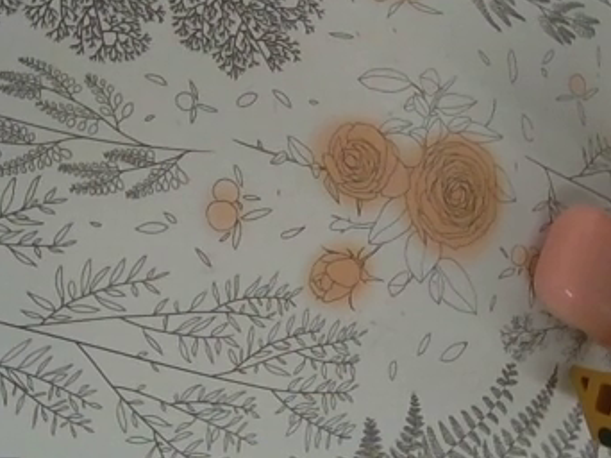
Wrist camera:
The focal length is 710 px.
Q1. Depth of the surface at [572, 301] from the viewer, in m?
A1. Roughly 0.261 meters

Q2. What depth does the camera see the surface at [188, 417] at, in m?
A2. Roughly 0.216 meters

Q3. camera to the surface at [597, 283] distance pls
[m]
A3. Roughly 0.262 meters

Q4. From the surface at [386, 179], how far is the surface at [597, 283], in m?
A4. Roughly 0.090 meters

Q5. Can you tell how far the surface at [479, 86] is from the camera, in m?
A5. Roughly 0.264 meters

